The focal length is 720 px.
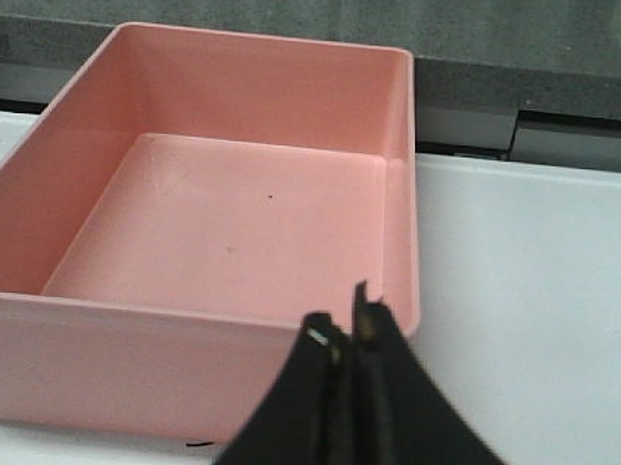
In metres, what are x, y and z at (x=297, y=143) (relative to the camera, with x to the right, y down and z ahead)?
(-0.011, -0.077, 0.627)

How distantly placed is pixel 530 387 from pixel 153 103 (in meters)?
0.376

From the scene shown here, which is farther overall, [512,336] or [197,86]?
[197,86]

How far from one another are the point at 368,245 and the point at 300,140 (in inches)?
5.44

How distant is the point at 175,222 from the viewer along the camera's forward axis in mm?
538

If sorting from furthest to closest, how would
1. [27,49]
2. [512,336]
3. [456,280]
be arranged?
[27,49] > [456,280] > [512,336]

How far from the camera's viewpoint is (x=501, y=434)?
16.31 inches

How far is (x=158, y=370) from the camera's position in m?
0.361

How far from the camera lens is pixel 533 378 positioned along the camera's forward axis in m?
0.446

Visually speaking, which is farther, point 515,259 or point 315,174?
point 315,174

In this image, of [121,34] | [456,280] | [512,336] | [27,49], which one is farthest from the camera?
[27,49]

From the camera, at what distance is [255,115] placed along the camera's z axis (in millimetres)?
613

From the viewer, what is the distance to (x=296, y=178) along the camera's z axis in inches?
23.25

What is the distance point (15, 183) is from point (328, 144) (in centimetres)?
27.4

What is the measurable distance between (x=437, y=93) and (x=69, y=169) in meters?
0.301

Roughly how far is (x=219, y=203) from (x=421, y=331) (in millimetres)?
187

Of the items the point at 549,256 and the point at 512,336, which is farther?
the point at 549,256

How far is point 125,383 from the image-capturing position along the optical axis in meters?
0.371

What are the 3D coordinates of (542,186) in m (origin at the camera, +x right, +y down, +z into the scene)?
(0.196, -0.039, 0.607)

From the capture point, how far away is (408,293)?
0.358m

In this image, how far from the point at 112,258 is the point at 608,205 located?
39.2 centimetres

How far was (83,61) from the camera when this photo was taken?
0.616 m

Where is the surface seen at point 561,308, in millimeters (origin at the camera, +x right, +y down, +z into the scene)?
(170, 51, 495)
